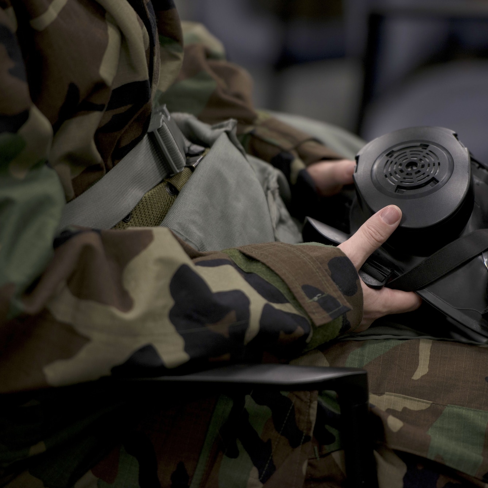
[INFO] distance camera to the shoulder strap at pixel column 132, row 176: 57 cm
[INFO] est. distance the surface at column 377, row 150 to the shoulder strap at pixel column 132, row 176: 22 cm
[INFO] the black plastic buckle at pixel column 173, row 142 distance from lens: 59 cm
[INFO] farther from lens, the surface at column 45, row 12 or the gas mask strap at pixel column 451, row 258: the gas mask strap at pixel column 451, row 258
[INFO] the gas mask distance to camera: 58 cm
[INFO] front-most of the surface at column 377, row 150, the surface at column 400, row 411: the surface at column 400, row 411
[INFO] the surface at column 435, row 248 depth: 59 cm
